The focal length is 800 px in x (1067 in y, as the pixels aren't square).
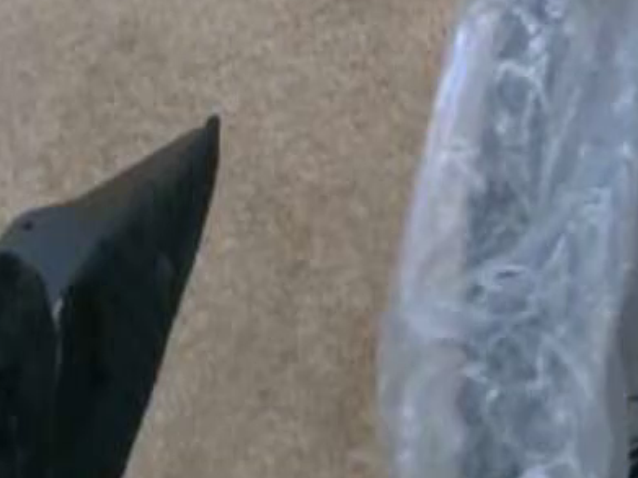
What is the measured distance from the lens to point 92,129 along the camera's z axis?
415 mm

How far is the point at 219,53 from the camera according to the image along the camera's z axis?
0.42 m

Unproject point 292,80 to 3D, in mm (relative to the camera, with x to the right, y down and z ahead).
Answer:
(-11, -61, 406)

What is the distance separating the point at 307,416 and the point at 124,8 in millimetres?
207

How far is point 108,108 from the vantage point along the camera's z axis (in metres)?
0.42

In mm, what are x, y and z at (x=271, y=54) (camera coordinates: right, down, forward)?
(-22, -72, 415)

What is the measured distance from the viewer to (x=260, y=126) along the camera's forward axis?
39.9 centimetres

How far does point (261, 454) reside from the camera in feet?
1.10

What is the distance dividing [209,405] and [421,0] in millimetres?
189

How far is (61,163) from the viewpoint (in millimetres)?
410

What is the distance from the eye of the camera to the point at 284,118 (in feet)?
1.31

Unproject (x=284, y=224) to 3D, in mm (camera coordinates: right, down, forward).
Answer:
(-14, -6, 375)

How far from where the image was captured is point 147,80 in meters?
0.42

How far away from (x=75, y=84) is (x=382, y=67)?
6.19 inches

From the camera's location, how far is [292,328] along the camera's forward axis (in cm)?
35.4
